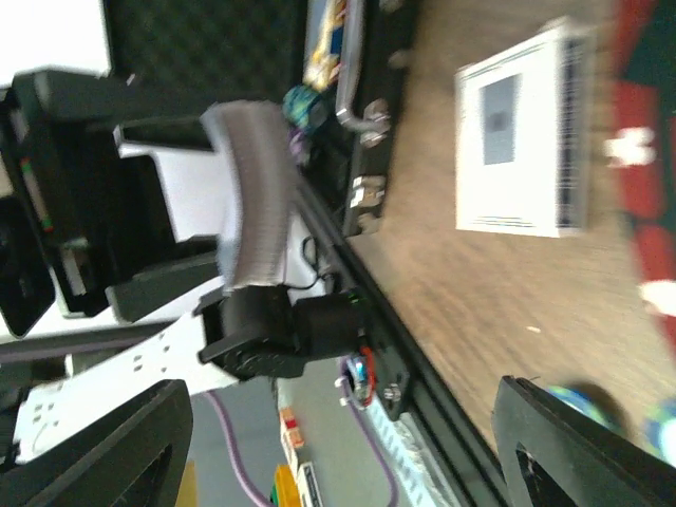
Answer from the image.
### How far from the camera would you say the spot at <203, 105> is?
6.5 inches

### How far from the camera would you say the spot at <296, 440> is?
27.8 inches

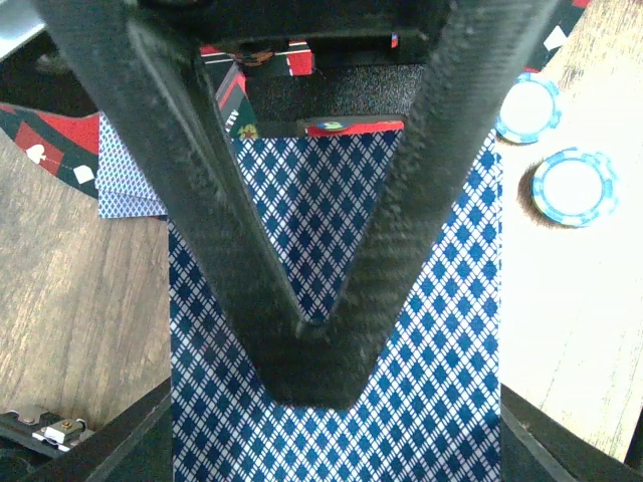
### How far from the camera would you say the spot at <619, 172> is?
8.4 inches

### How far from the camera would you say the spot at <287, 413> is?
2.8 inches

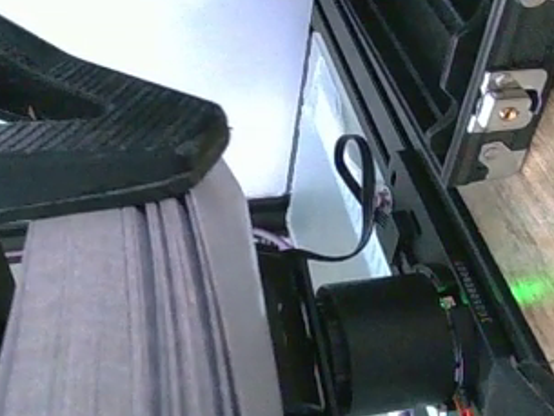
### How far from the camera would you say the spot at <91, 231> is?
3.2 inches

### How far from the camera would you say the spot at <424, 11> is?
12.4 inches

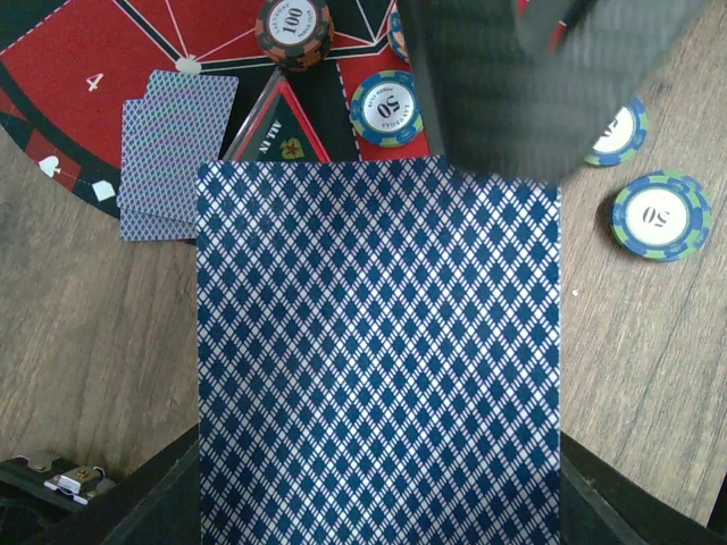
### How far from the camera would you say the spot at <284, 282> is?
2.9 inches

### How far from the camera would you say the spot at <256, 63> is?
10.0 inches

